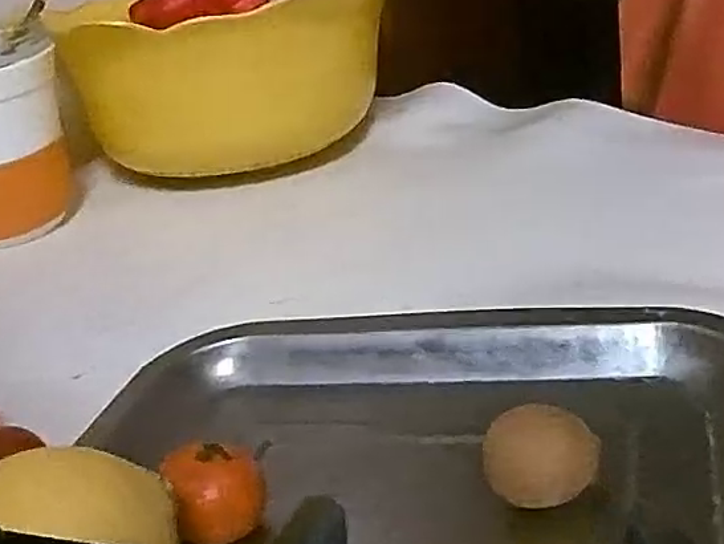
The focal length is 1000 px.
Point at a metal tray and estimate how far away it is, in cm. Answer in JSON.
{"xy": [377, 414], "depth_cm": 30.4}
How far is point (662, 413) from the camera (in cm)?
28.6
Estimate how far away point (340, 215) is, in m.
0.472
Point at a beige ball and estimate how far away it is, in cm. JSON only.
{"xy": [539, 450], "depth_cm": 24.6}
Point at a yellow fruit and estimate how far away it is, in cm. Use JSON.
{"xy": [45, 492], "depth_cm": 18.7}
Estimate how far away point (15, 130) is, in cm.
44.5
